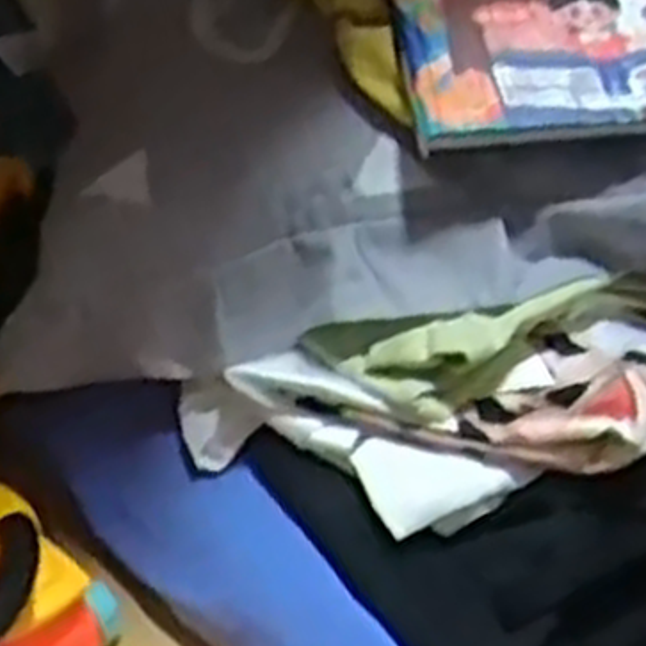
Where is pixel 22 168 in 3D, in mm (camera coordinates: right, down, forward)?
(-194, -100, 893)

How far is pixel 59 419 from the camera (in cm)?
77.6

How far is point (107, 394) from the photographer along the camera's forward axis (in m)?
0.766

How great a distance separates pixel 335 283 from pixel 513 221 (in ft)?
0.312

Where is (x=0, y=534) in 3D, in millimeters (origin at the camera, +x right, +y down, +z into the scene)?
(-151, 99, 656)

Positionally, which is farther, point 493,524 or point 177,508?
point 177,508

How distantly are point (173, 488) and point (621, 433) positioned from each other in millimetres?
246

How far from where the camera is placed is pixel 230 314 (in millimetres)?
726

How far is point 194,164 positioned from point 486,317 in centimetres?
17.5

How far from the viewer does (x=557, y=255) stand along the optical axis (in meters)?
0.710

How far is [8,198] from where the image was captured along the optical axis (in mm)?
884

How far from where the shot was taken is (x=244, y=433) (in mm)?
729

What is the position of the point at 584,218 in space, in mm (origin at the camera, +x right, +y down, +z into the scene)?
(132, -53, 699)

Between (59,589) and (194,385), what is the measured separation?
130mm

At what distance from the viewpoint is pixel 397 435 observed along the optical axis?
0.678m

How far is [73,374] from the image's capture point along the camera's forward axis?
73.2 cm

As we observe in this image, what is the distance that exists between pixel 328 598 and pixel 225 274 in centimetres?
17.4

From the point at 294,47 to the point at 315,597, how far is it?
11.10 inches

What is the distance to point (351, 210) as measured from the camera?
2.315 feet
